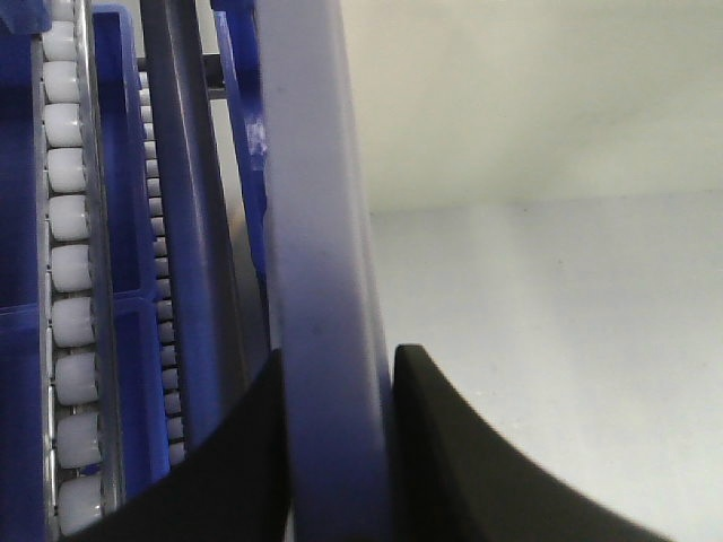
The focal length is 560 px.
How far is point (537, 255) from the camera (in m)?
0.34
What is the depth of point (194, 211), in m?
0.33
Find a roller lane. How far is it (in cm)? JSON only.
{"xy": [68, 216], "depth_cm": 37.4}
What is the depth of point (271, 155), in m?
0.10
